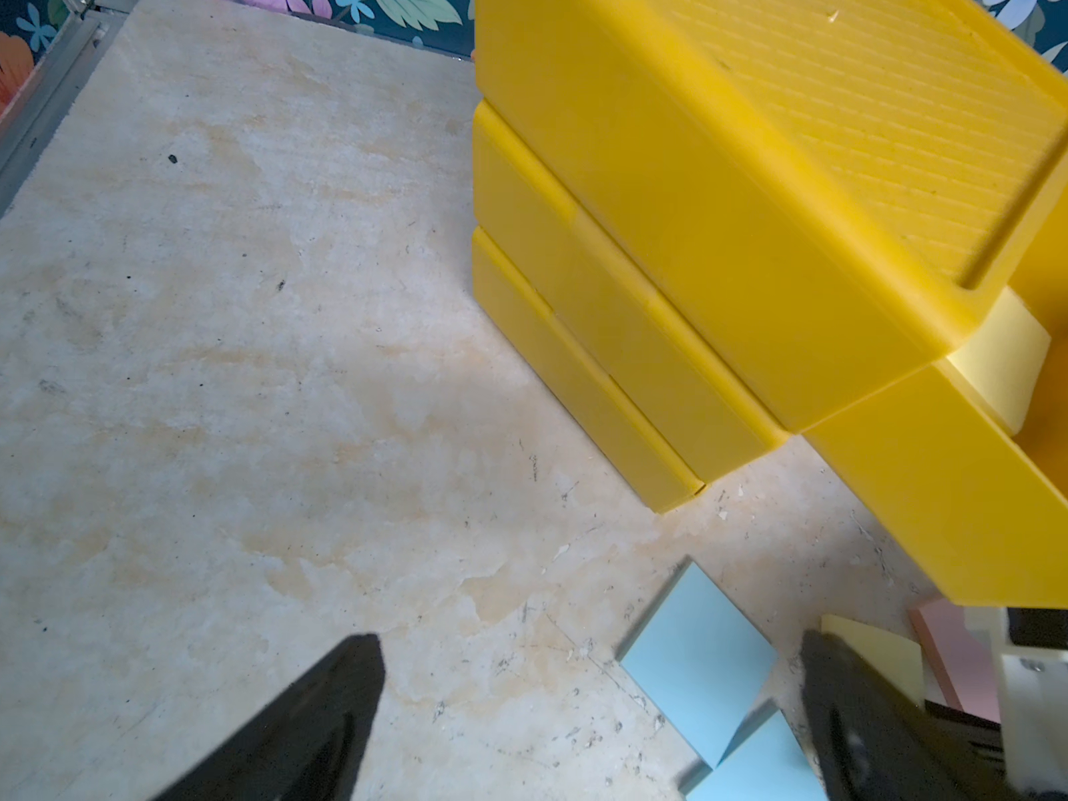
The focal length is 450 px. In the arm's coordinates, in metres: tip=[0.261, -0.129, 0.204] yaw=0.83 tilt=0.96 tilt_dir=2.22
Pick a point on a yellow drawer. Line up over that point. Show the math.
Yellow drawer: pixel (697, 404)
Going straight down, the gripper lands at: (516, 648)
Offset right in the picture: about 0.064 m
Offset up in the picture: about 0.096 m
Picture right, in the arm's axes = (cos(yaw), sin(yaw)) = (cos(0.83), sin(0.83)) = (0.675, 0.738)
Picture up, in the arm's axes = (-sin(yaw), cos(yaw)) = (-0.738, 0.675)
Move = offset right * picture right + offset up * picture up = 0.064 * (0.675, 0.738) + 0.096 * (-0.738, 0.675) = (-0.028, 0.112) m
New position = tip + move = (0.261, -0.129) + (-0.028, 0.112) = (0.233, -0.017) m
Distance to move = sqrt((-0.028)^2 + 0.112^2) = 0.115 m
Already lined up (within 0.02 m)? 0.115 >= 0.02, so no
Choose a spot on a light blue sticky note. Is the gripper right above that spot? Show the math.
Light blue sticky note: pixel (697, 660)
Going straight down, the gripper lands at: (516, 648)
Offset right in the picture: about 0.109 m
Offset up in the picture: about -0.007 m
Picture right, in the arm's axes = (cos(yaw), sin(yaw)) = (cos(0.83), sin(0.83)) = (0.675, 0.738)
Picture up, in the arm's axes = (-sin(yaw), cos(yaw)) = (-0.738, 0.675)
Move = offset right * picture right + offset up * picture up = 0.109 * (0.675, 0.738) + (-0.007) * (-0.738, 0.675) = (0.079, 0.076) m
New position = tip + move = (0.261, -0.129) + (0.079, 0.076) = (0.340, -0.053) m
Distance to move = sqrt(0.079^2 + 0.076^2) = 0.110 m
Lined up (within 0.02 m)? 0.110 >= 0.02, so no
